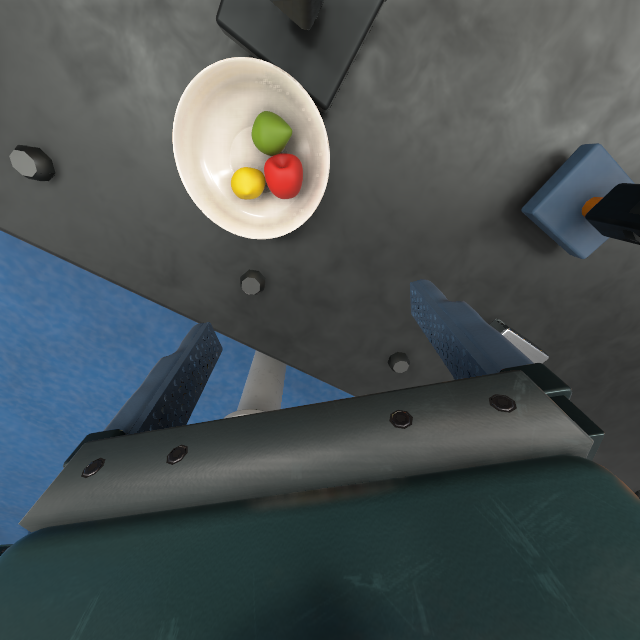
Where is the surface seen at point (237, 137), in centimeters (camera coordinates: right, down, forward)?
(-11.0, -24.3, 36.1)

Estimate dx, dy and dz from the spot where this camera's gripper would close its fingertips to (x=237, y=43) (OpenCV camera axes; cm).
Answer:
(-8.7, -30.8, 15.0)

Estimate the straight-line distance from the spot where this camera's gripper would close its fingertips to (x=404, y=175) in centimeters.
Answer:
34.3

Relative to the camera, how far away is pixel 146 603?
0.127ft

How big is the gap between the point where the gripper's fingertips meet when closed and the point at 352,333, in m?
0.383

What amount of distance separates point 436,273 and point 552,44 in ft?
0.982

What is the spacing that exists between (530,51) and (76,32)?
0.538 m

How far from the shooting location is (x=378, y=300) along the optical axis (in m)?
0.494

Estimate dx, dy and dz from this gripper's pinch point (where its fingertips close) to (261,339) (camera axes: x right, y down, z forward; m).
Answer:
(-0.110, 0.040, 0.380)

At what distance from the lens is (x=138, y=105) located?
1.143 feet

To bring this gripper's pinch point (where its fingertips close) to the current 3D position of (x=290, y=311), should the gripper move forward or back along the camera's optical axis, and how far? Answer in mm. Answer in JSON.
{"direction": "forward", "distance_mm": 350}

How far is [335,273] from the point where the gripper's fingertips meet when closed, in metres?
0.325

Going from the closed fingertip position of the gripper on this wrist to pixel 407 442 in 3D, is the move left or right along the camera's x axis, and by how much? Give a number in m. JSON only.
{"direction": "right", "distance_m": 0.022}

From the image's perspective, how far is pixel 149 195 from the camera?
0.401m

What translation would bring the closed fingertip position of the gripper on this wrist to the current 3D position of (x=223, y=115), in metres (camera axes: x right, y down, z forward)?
(-0.117, -0.257, 0.190)

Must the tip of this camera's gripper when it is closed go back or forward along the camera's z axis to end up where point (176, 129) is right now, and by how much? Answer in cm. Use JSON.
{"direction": "forward", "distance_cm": 16.4}

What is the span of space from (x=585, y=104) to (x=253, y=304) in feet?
1.810

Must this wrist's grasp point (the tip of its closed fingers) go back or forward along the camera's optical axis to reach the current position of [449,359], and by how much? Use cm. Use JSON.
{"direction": "back", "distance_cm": 4.5}

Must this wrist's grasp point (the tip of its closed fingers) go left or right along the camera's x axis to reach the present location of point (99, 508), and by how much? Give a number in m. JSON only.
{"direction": "left", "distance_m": 0.039}

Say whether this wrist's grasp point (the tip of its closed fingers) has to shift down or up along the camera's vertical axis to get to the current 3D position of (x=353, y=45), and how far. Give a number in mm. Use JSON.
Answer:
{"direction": "up", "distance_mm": 293}
